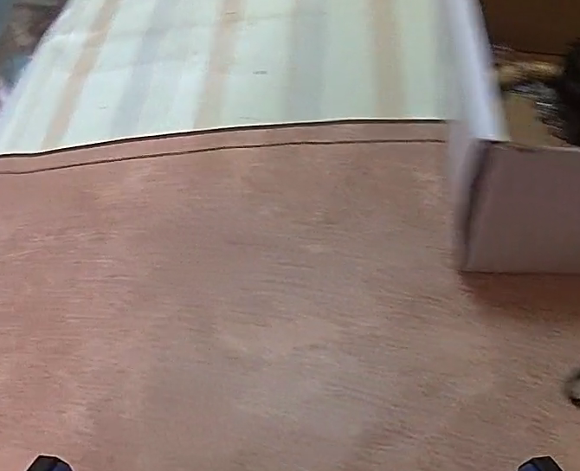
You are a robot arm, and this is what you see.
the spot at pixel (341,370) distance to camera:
17 cm.
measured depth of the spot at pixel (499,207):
14 cm.
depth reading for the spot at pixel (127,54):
27 cm.
